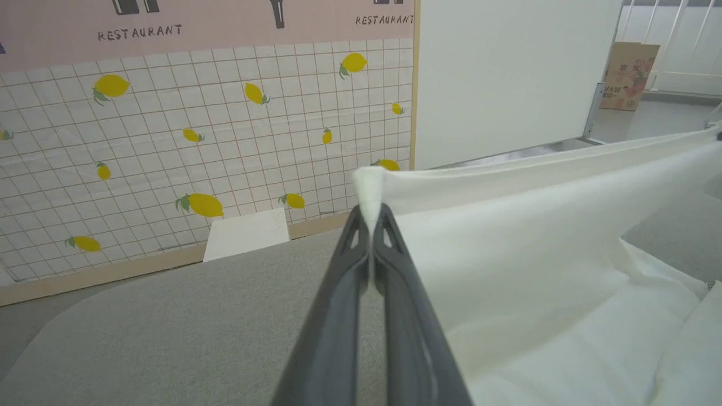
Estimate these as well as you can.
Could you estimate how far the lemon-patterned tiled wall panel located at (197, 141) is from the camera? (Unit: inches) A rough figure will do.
Approximately 29 inches
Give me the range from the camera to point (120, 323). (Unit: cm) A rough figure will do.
Approximately 31 centimetres
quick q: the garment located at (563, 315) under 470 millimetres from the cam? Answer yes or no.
Yes
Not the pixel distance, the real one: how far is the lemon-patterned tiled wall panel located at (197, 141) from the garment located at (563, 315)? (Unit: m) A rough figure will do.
Approximately 0.84 metres
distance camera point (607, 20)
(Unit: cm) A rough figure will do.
Approximately 118 centimetres
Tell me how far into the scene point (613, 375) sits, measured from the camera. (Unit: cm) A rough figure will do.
Approximately 22 centimetres
